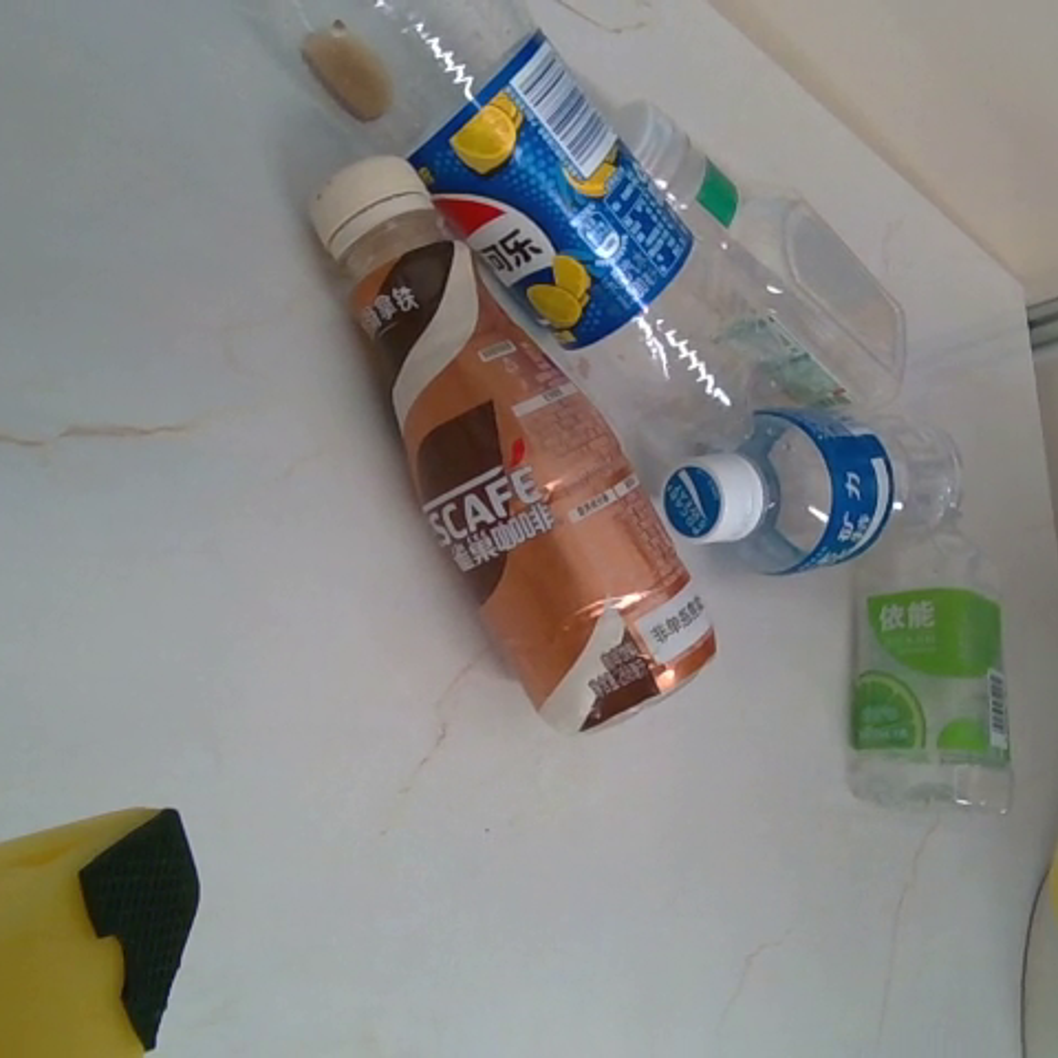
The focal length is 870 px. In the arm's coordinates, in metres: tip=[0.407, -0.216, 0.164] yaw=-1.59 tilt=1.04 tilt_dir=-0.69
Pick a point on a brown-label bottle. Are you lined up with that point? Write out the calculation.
Brown-label bottle: at (538, 508)
Spot straight below the gripper: (144, 821)
Error right in the image ~ 0.068 m
Error up in the image ~ 0.075 m
Image right, in the arm's axes = (cos(yaw), sin(yaw)) = (cos(-1.59), sin(-1.59)) = (-0.019, -1.000)
Image up, in the arm's axes = (-sin(yaw), cos(yaw)) = (1.000, -0.019)
Move = error right * image right + error up * image up = 0.068 * (-0.019, -1.000) + 0.075 * (1.000, -0.019) = (0.074, -0.069) m
New position = tip + move = (0.407, -0.216) + (0.074, -0.069) = (0.481, -0.285) m
Length of the move = sqrt(0.074**2 + (-0.069)**2) = 0.101 m
Lined up (within 0.02 m)? 0.101 >= 0.02, so no
